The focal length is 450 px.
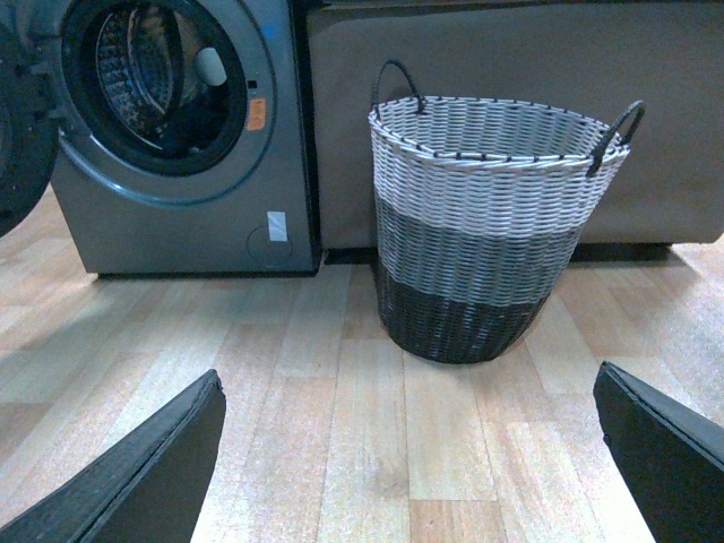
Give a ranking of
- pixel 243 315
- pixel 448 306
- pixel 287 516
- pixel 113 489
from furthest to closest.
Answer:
pixel 243 315
pixel 448 306
pixel 287 516
pixel 113 489

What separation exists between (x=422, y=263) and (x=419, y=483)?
13.56 inches

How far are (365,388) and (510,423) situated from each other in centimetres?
25.7

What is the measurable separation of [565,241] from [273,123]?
585mm

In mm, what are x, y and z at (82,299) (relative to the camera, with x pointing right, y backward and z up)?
(-677, -1079, -54)

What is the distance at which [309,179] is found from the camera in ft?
3.35

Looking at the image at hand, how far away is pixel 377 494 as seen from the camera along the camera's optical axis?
649mm

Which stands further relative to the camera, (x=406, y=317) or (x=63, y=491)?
(x=406, y=317)

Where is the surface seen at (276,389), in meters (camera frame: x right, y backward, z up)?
(-0.158, -0.831, -0.208)

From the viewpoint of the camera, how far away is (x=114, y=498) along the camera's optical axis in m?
0.07

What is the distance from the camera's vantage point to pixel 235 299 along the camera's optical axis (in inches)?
41.94

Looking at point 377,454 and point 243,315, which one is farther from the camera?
point 243,315

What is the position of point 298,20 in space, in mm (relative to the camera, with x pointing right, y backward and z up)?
(-118, -821, 471)

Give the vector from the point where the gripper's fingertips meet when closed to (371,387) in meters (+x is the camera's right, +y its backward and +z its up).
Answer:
(0.009, -0.730, -0.181)

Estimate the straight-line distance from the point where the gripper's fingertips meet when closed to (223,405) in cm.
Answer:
4.1

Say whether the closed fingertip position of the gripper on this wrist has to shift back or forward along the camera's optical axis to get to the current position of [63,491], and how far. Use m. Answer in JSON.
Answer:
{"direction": "back", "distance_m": 0.032}

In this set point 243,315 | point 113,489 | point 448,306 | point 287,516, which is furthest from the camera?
point 243,315

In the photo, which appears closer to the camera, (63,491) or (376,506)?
(63,491)

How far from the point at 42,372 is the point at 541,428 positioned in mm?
949

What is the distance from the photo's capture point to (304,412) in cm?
77.0

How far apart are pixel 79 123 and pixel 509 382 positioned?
0.97 meters

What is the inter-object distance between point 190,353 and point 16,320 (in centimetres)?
46.4

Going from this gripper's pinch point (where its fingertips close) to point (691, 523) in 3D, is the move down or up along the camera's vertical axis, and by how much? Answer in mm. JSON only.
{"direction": "down", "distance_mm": 19}

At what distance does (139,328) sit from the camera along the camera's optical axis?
100.1cm

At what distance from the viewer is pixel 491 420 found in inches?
29.69

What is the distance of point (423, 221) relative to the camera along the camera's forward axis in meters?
0.73

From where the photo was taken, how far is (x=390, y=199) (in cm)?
75.6
